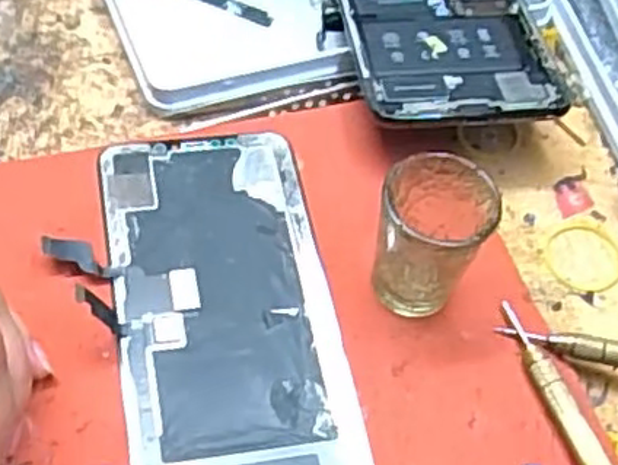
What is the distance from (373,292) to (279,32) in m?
0.141

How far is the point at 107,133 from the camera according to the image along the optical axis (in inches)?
13.70

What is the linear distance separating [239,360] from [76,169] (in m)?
0.098

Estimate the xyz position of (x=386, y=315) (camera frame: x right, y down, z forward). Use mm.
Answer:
(27, 29, 306)

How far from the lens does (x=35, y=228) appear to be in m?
0.306

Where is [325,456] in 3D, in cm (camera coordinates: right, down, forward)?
(0.5, 7.0, 27.1)

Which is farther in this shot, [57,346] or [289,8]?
[289,8]

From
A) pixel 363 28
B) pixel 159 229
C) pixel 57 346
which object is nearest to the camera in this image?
pixel 57 346

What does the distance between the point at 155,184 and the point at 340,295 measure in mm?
79

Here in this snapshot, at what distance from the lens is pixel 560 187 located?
353 mm

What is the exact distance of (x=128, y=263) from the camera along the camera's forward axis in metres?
0.304

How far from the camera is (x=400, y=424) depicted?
28.1 centimetres

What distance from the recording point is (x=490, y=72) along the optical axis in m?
0.347

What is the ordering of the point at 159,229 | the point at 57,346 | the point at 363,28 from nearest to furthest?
the point at 57,346 < the point at 159,229 < the point at 363,28

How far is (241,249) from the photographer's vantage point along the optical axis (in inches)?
12.31

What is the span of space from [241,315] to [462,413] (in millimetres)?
80

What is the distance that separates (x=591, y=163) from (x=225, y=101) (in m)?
0.147

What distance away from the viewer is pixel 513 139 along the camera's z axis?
1.190ft

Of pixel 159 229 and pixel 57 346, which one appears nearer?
pixel 57 346

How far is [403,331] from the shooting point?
30.4 cm

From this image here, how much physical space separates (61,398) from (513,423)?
145mm

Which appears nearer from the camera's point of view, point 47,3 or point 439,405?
point 439,405

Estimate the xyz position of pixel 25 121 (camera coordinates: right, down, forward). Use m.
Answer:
(-0.109, -0.042, 0.345)
